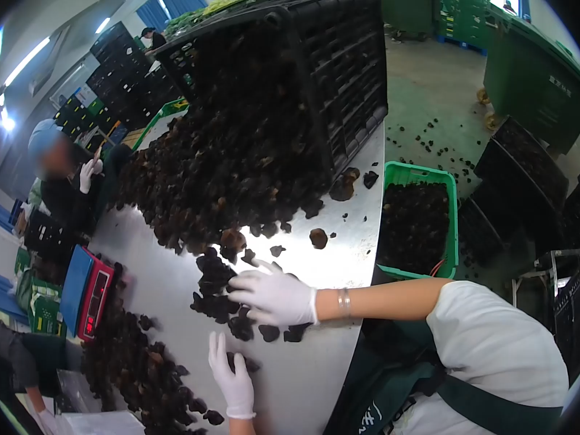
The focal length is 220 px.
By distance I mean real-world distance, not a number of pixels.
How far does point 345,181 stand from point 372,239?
14.4 cm

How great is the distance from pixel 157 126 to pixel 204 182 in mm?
764

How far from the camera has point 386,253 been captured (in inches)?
41.37

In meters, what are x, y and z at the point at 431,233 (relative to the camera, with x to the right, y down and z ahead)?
(0.703, 0.078, 0.946)

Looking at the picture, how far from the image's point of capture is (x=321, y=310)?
304mm

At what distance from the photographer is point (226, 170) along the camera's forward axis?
1.633 ft

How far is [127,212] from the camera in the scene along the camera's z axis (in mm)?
692

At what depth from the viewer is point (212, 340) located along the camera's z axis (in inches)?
14.38

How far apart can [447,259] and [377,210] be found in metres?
0.728

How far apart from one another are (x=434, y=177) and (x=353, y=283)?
1.005m

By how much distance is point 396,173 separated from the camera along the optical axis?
1.098 metres

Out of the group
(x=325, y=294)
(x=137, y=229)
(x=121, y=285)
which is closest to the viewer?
(x=325, y=294)

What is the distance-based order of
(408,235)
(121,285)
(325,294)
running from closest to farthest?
(325,294), (121,285), (408,235)

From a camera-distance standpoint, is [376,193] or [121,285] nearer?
[376,193]

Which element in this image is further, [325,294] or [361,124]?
[361,124]

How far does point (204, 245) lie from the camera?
49.3cm

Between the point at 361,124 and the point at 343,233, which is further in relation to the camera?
the point at 361,124

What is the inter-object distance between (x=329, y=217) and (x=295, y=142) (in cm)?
17.1

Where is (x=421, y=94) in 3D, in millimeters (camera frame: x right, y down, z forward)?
(1327, -1231, 1692)

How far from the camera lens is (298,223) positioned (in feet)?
1.538

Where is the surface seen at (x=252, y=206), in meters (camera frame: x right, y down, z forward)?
(-0.081, -0.024, 0.477)

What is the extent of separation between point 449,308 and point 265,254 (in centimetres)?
35.2

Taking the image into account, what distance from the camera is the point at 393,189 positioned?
3.721 feet
